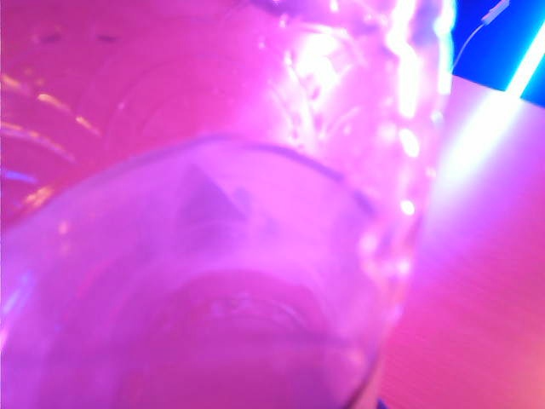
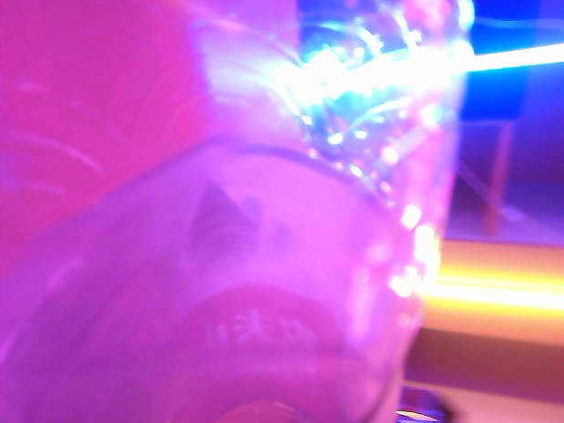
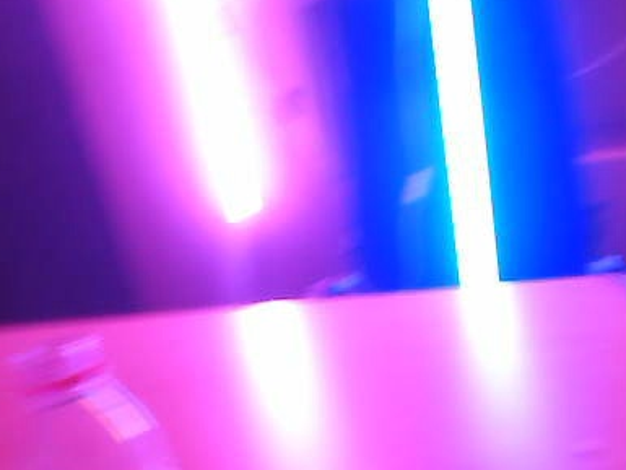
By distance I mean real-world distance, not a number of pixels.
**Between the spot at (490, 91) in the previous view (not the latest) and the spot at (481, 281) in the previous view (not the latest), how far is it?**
approximately 0.776 metres

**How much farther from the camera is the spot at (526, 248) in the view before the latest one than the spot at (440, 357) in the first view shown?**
1.173 metres

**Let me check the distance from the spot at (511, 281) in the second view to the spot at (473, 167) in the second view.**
approximately 0.431 metres

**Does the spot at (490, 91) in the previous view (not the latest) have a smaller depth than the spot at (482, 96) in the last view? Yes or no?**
yes

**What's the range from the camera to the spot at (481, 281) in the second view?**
approximately 1.497 metres

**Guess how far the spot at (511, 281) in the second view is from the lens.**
approximately 1.455 metres

